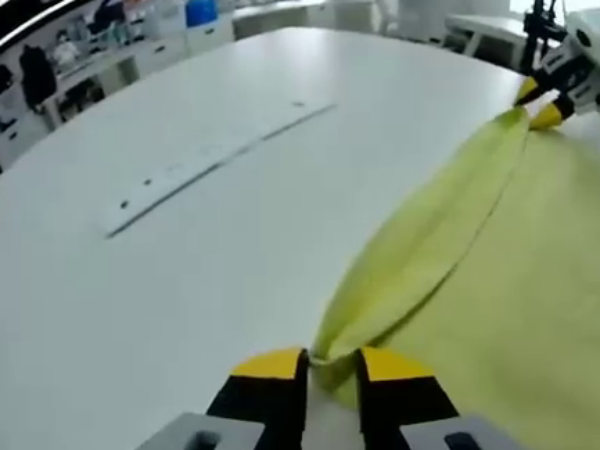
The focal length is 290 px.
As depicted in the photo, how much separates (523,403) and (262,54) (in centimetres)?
68.1

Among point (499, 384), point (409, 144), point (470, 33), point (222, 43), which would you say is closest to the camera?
point (499, 384)

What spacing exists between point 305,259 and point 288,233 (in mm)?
26

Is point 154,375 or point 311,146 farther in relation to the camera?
point 311,146

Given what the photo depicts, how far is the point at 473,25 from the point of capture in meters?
1.333

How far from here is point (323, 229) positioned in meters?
0.196

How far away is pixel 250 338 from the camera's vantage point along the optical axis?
0.488ft

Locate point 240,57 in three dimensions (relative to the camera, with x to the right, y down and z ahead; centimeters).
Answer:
(-14.1, -37.2, 57.3)

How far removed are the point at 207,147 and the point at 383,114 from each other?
195 mm

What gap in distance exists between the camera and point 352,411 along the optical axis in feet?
0.379

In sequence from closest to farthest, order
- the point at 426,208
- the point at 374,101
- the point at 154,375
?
the point at 154,375 → the point at 426,208 → the point at 374,101

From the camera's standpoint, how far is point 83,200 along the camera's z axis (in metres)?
0.266

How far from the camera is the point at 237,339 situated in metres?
0.149

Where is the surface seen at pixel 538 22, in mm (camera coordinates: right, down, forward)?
(582, -522, 417)

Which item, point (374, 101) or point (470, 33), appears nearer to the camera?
point (374, 101)

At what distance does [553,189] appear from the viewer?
0.613 ft

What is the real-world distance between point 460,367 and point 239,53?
724mm

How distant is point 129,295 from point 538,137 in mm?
419

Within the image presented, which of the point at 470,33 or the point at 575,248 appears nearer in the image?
the point at 575,248

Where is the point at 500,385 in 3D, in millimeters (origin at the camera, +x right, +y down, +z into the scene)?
(96, 80, 103)

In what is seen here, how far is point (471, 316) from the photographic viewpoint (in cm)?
13.2

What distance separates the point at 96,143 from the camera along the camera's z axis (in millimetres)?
372

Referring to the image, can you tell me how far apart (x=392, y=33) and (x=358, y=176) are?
3880 mm
